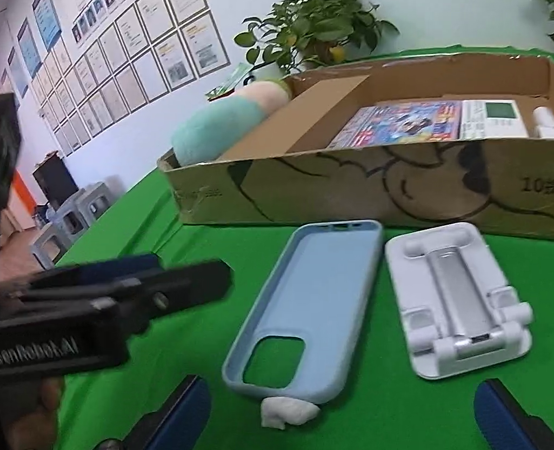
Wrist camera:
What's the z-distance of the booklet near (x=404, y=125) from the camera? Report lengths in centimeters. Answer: about 29.7 centimeters
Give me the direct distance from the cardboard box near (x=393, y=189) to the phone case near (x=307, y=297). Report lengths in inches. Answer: about 3.7 inches
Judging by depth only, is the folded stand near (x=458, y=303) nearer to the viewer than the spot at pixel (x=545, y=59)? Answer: yes
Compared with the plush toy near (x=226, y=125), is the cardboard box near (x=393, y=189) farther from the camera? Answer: no
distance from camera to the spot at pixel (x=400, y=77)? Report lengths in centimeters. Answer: about 46.9 centimeters
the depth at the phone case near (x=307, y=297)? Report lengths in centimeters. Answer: about 21.1 centimeters
